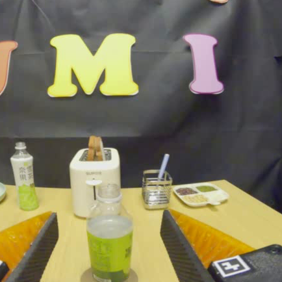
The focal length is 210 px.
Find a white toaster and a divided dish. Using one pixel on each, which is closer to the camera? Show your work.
White toaster: at (94, 179), depth ≈ 47.9 cm
Divided dish: at (200, 194), depth ≈ 59.5 cm
Comparison: 47.9 < 59.5
Closer to the camera: white toaster
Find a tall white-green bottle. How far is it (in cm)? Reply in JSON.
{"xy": [23, 175], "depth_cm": 50.9}
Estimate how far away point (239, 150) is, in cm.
80.1
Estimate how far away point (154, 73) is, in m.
0.769
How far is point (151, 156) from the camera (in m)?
0.796
